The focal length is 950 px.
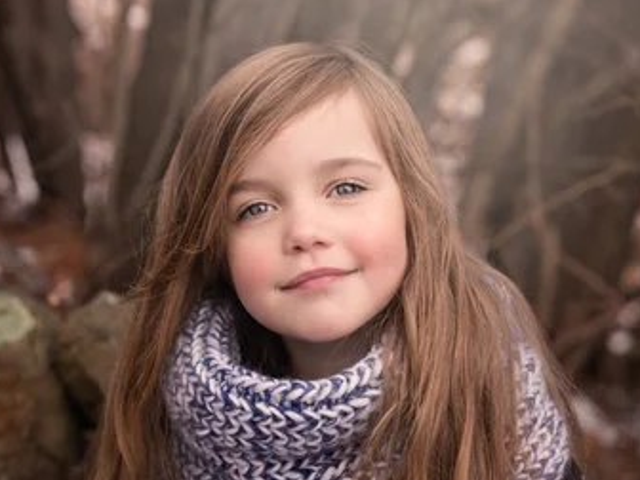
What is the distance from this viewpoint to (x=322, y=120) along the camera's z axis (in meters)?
1.41

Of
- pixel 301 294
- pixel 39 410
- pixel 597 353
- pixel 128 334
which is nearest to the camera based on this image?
pixel 301 294

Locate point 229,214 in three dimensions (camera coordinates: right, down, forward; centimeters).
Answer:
(-14, -4, 145)

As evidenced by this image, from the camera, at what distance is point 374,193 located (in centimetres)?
142

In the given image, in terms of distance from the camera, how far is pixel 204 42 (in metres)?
2.82

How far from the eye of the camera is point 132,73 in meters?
3.00

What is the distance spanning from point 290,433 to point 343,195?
0.36 m

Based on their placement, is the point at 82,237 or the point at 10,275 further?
the point at 82,237

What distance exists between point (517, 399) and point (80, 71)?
2471mm

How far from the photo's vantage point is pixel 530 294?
3.57 metres

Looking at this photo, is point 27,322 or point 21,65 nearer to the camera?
point 27,322

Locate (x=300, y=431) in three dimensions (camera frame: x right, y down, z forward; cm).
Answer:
(-3, 27, 132)

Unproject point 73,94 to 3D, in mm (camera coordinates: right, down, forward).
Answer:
(-893, -528, 3407)

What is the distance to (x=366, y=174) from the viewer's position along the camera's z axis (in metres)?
1.41

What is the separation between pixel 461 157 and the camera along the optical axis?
332cm

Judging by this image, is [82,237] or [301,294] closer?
[301,294]

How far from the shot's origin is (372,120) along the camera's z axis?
4.73ft

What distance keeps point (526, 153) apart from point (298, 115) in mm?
1991

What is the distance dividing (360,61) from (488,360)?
0.50m

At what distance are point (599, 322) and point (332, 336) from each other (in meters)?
1.89

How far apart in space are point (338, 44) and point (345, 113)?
0.17 meters

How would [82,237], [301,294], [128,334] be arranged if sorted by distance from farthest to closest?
[82,237] > [128,334] > [301,294]

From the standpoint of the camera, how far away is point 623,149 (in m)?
3.44
